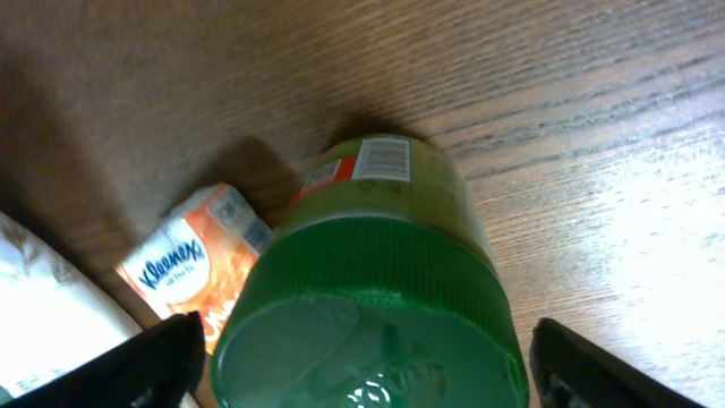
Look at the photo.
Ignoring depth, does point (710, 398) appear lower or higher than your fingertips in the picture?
Lower.
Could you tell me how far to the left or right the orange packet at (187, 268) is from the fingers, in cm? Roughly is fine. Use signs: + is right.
-7
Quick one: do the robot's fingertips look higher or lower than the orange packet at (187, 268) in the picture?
Lower.
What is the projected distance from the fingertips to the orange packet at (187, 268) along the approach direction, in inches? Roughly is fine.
2
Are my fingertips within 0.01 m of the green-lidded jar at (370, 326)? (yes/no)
No.
